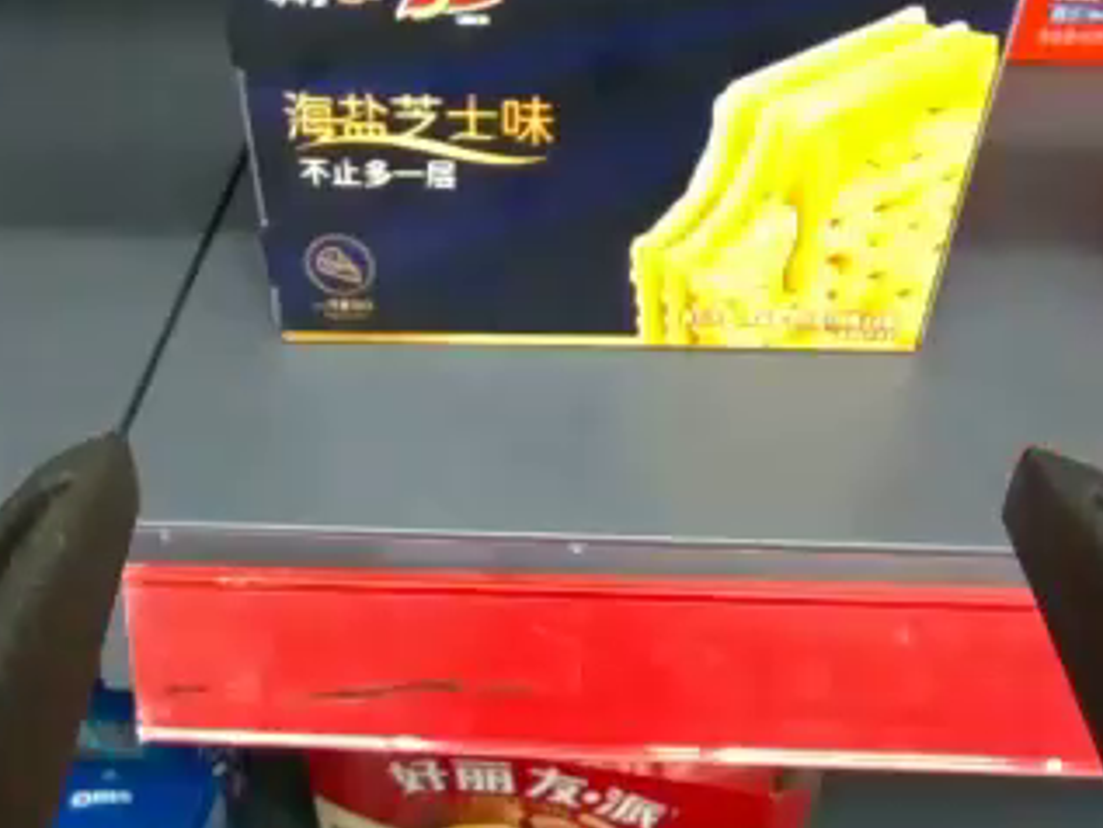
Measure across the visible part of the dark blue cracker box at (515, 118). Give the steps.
True size ≈ 16.7 cm
Opposite edges: (241, 118), (986, 118)
Size in pixels = 986 − 241 = 745 px
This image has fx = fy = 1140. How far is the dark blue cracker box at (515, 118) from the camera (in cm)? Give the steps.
Distance = focal length × true size ÷ size in pixels = 1140 × 16.7 ÷ 745 = 25.6 cm
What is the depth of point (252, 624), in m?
0.246
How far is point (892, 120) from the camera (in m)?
0.253
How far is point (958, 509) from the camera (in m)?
0.251
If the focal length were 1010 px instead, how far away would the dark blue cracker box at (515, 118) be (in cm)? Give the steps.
Distance = focal length × true size ÷ size in pixels = 1010 × 16.7 ÷ 745 = 22.6 cm
